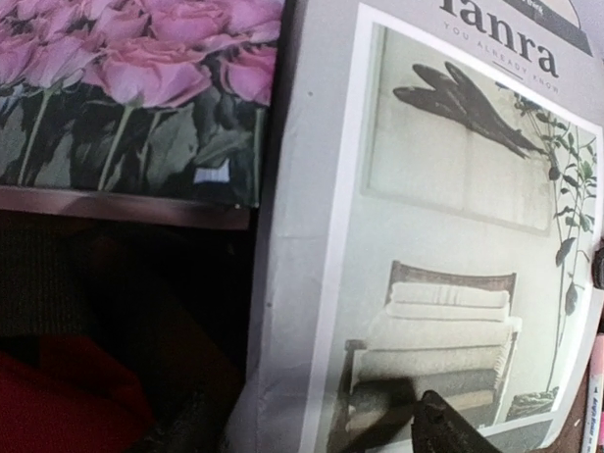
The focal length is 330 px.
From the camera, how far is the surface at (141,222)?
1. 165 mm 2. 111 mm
2

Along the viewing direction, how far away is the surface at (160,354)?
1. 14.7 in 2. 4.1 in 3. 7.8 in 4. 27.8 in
2

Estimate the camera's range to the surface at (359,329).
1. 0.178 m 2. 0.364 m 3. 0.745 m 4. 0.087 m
4

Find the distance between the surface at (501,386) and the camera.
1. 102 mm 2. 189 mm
1

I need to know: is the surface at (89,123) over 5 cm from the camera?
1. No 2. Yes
2

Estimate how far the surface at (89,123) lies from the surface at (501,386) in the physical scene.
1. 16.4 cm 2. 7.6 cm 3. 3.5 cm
1

